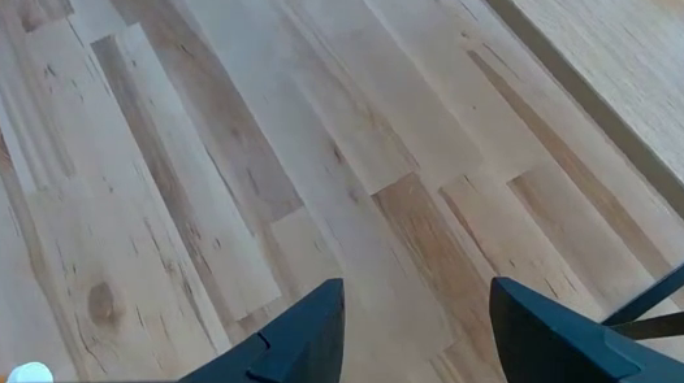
1. How far ahead of the fingertips, along the gripper's axis, is the white cap at (30, 373)? (in cm)
~11.6cm.
2. sideways move needed to align with the white cap at (30, 373)? (in cm)
23.4cm left.
3. How much higher or lower than the tool line is the white cap at (30, 373), as seen by the wrist camera? (in cm)
12.4cm down.
